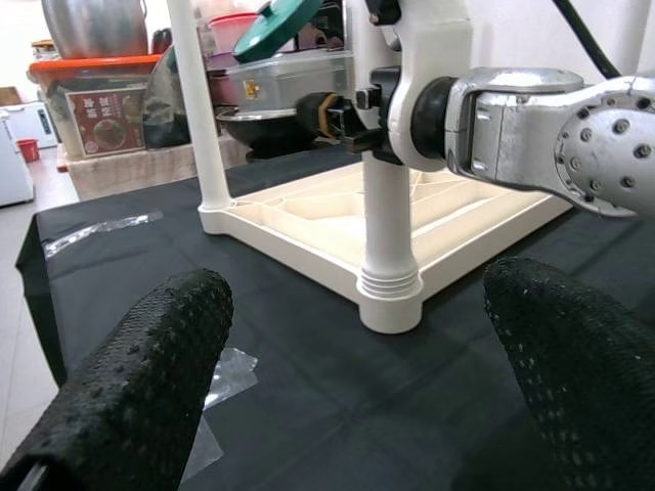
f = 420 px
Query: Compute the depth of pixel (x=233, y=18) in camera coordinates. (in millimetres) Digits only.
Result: 1246
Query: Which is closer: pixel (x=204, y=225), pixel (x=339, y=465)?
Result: pixel (x=339, y=465)
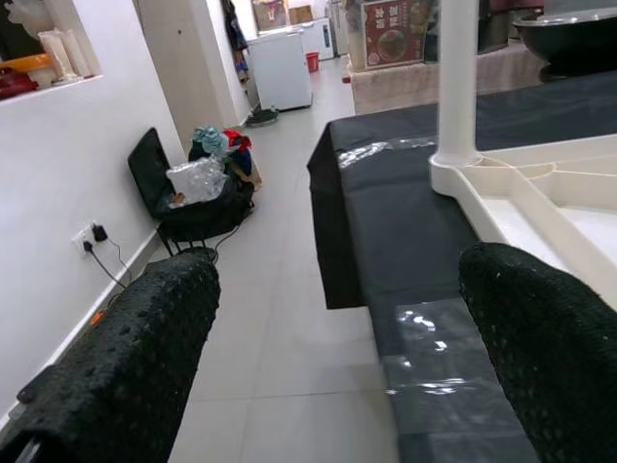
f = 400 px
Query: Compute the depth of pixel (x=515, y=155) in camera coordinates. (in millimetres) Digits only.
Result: 389
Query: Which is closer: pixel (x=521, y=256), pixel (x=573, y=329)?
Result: pixel (x=573, y=329)
